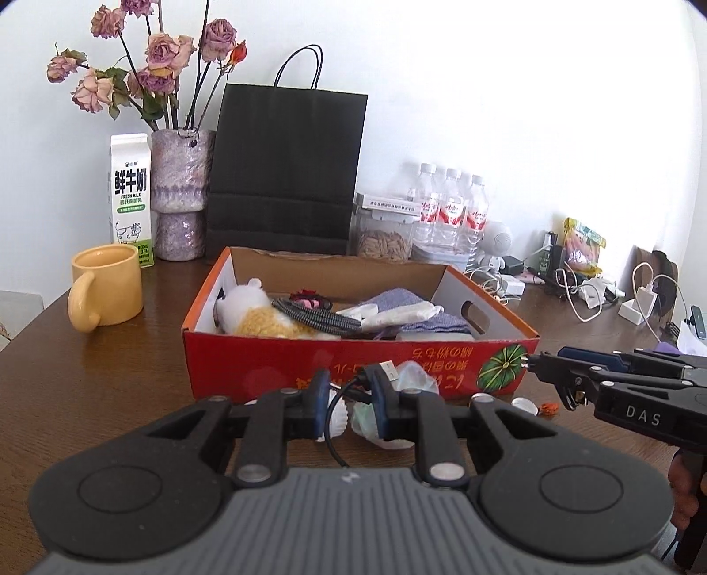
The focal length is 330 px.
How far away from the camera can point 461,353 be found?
27.6 centimetres

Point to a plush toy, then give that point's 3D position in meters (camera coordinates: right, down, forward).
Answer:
(252, 312), at (-0.090, 0.015, 0.292)

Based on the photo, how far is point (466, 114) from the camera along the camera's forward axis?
0.634m

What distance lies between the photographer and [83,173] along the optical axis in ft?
1.710

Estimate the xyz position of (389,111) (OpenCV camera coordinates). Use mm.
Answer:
(78, -384, 611)

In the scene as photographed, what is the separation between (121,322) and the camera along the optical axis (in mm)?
335

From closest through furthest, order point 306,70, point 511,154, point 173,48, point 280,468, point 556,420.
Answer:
point 280,468
point 556,420
point 173,48
point 306,70
point 511,154

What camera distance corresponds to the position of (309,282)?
0.464 m

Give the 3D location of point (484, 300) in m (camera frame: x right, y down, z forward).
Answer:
(0.169, 0.006, 0.399)

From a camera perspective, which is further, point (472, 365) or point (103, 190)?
point (103, 190)

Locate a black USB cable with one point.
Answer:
(329, 425)

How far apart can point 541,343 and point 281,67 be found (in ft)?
2.218

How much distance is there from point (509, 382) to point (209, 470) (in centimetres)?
32.7

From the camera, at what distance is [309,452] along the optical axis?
0.226 metres

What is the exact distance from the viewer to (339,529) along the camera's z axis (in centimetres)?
4.4

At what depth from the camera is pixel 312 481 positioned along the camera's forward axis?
0.185ft

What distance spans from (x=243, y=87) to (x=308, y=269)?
1.132 ft

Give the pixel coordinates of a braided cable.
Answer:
(318, 316)

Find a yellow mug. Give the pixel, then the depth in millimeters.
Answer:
[108,285], 306 millimeters

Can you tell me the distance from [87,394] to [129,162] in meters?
0.383

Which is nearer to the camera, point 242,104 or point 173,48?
point 173,48

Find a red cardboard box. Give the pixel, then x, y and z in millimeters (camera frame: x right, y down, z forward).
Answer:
[309, 358], at (-32, 48, 247)
